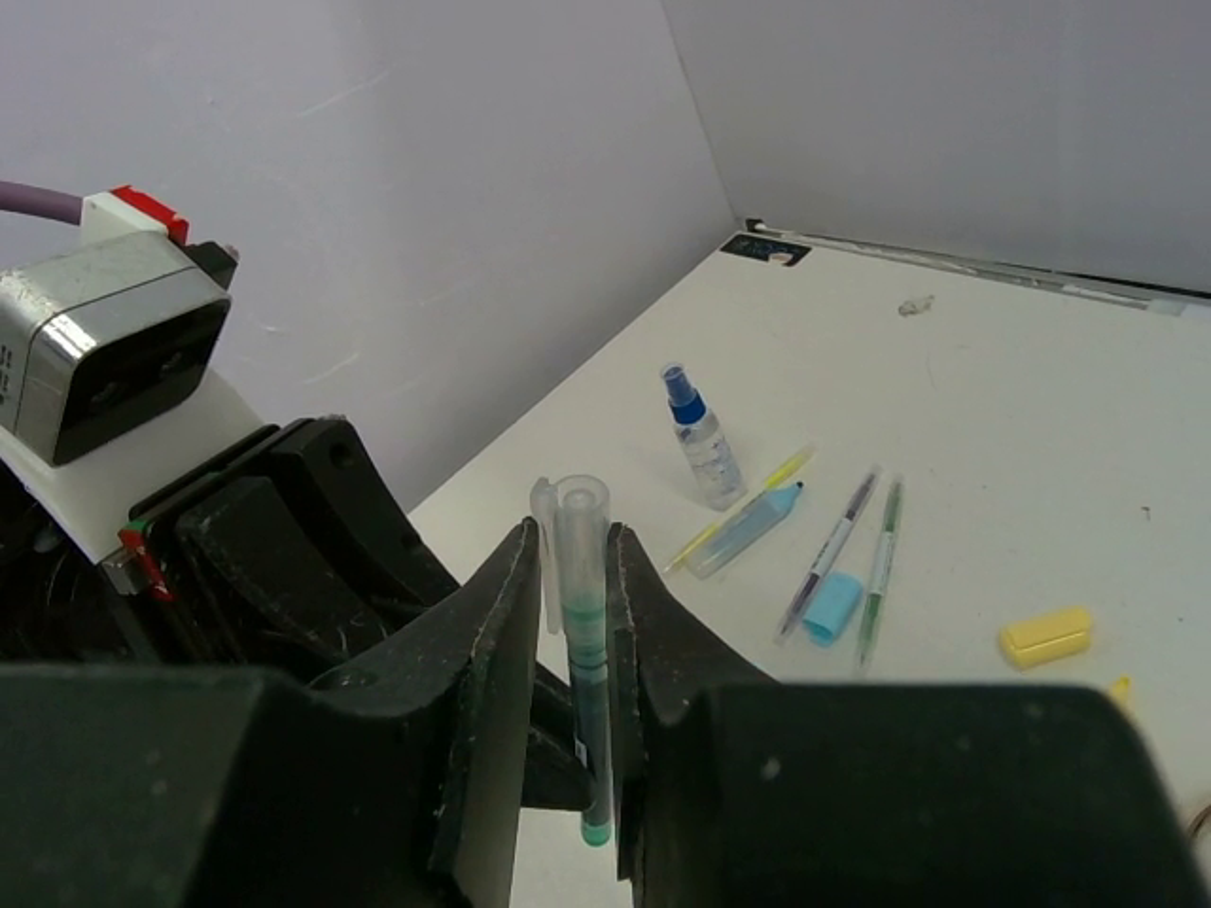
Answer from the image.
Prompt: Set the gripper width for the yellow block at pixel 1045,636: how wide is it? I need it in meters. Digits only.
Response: 0.026

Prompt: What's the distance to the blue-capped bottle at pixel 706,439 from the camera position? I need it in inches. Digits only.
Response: 20.5

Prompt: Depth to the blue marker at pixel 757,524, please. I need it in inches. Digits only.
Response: 20.8

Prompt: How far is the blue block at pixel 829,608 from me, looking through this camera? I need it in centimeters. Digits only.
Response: 45.0

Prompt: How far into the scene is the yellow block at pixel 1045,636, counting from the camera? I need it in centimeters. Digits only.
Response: 38.8

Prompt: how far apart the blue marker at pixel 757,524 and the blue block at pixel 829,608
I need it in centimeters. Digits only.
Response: 9.3

